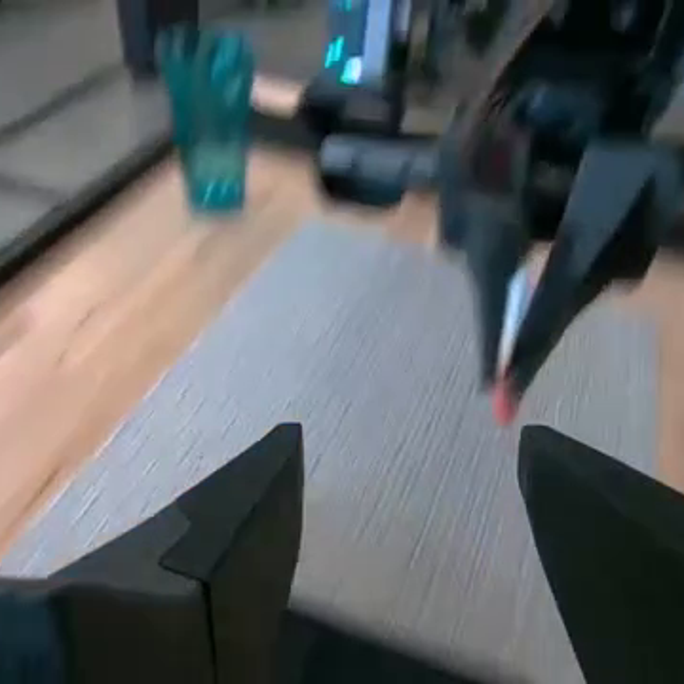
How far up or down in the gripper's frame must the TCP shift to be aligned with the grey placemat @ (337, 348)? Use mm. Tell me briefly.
Shift 118 mm down.

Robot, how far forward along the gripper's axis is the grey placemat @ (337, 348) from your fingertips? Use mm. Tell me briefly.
Around 380 mm forward.

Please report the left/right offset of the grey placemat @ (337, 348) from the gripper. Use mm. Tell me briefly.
From here, 27 mm left.

